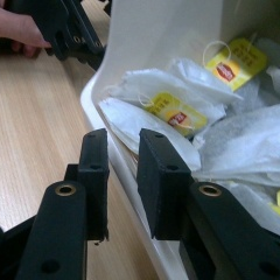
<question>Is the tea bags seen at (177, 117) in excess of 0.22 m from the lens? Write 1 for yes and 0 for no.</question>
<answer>0</answer>
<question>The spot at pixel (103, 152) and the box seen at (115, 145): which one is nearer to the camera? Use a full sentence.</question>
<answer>From the camera's viewpoint, the closer of the spot at pixel (103, 152) and the box seen at (115, 145) is the spot at pixel (103, 152).</answer>
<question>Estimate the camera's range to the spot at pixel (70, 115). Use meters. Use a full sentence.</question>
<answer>Relative to the camera, the spot at pixel (70, 115) sits at a depth of 0.203 m.</answer>
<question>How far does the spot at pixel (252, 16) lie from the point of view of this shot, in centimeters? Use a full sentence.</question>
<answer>The spot at pixel (252, 16) lies at roughly 15.9 cm from the camera.</answer>
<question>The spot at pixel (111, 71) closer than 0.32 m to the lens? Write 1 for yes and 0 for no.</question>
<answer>1</answer>
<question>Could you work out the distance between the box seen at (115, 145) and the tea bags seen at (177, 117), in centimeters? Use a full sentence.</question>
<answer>The segment joining the box seen at (115, 145) and the tea bags seen at (177, 117) has a length of 5.3 cm.</answer>
